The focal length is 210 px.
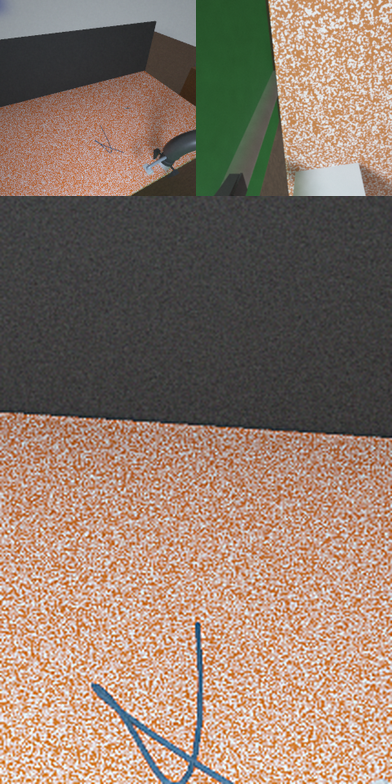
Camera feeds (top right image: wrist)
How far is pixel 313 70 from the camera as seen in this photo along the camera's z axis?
12.7 centimetres

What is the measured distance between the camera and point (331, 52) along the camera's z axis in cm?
12.0

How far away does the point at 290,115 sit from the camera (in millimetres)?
145

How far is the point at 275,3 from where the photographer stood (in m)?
0.112

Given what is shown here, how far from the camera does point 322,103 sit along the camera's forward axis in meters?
0.137

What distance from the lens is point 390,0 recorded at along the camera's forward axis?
0.341 ft

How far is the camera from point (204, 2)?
18.23 inches

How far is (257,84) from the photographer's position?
2.730 ft

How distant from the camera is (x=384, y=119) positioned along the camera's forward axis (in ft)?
0.456
